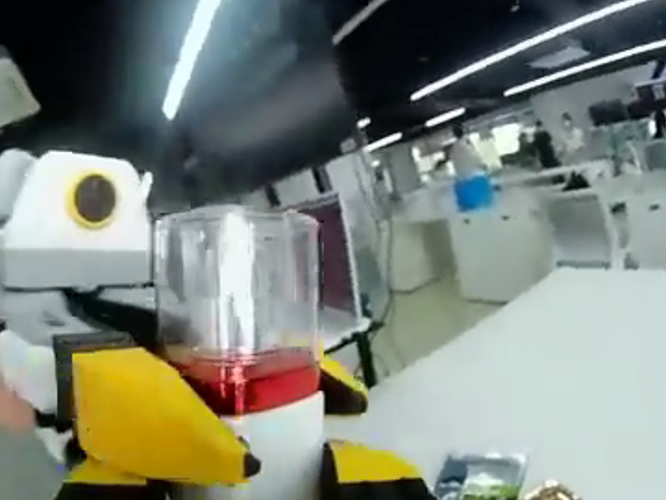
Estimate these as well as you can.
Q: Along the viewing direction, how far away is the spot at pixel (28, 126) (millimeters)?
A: 2682
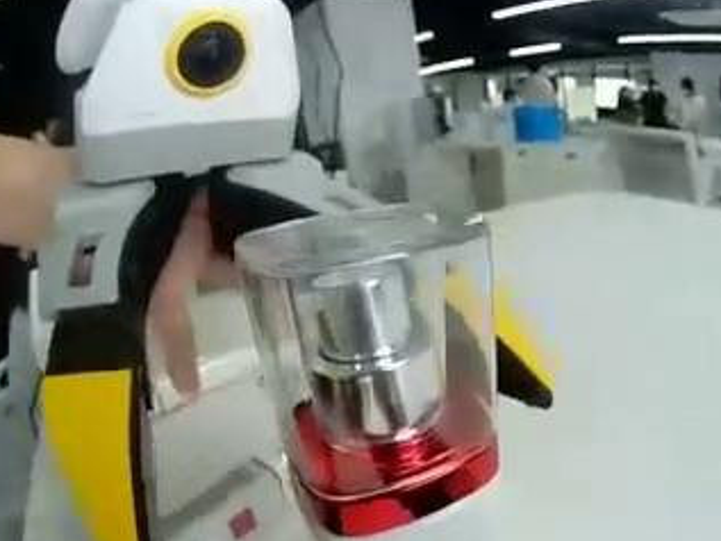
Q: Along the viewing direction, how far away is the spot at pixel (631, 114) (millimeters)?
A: 4666
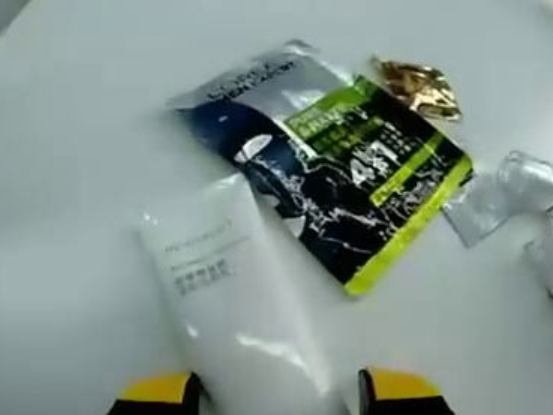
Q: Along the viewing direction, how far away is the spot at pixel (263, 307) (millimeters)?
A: 127
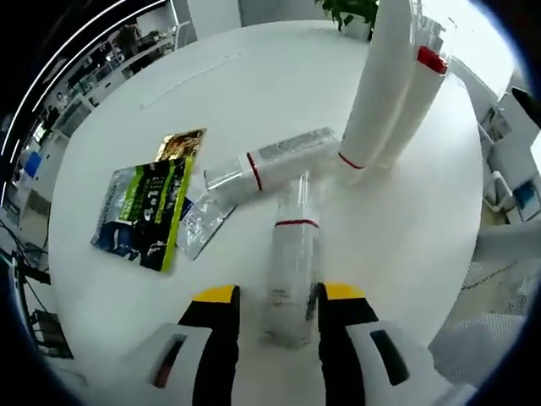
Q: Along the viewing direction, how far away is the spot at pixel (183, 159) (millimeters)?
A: 176
